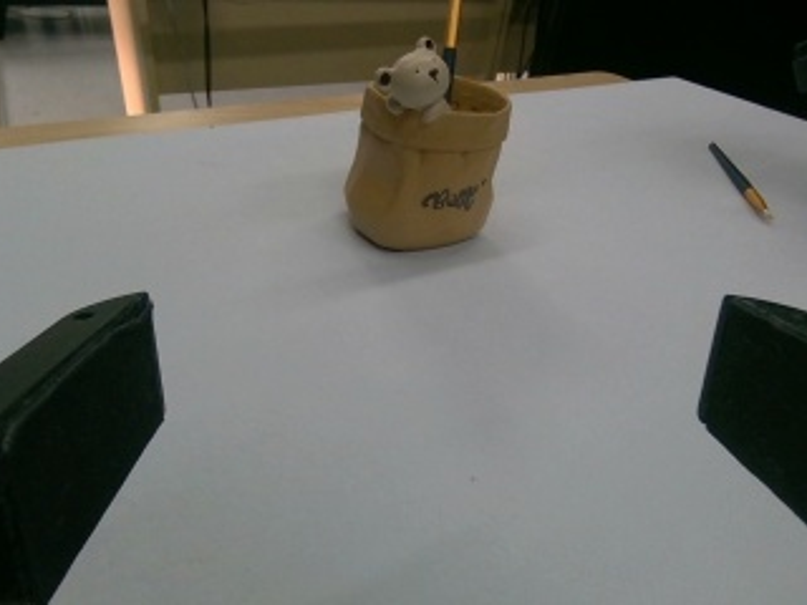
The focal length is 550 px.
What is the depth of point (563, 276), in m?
0.30
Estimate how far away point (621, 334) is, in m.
0.26
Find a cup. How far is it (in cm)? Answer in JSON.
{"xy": [424, 165], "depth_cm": 27.2}
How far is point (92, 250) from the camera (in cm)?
27.8
